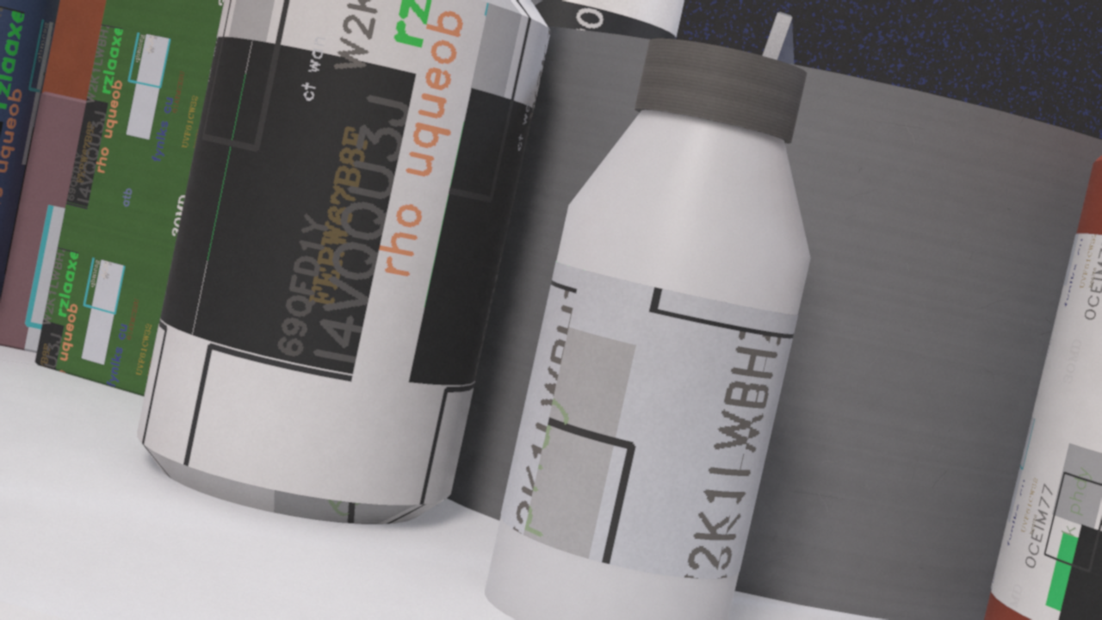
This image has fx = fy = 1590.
Estimate, in the real 3D scene, the distance from the surface at (68, 184) to the bottle at (660, 353). Tell me briefly.
Just about 24.8 centimetres.
State how much farther from the camera the surface at (40, 148) is than the bottle at (660, 353). Tell me briefly.
About 18.4 centimetres.
Compute the depth of the surface at (980, 586) in camera coordinates. Tell me briefly.
Somewhere near 36.5 centimetres.
The surface at (210, 270): less than 16 centimetres from camera? (Y/N)
N
Now find how far the surface at (120, 207) is from the surface at (980, 586). Tell me briefly.
Approximately 24.6 centimetres.
Give an estimate of the distance between the surface at (40, 148) and the surface at (224, 501). Tell me briefly.
The distance is about 17.6 centimetres.
How far from the camera would you say the surface at (398, 616) is? Tell me briefly.
Its depth is about 27.3 centimetres.
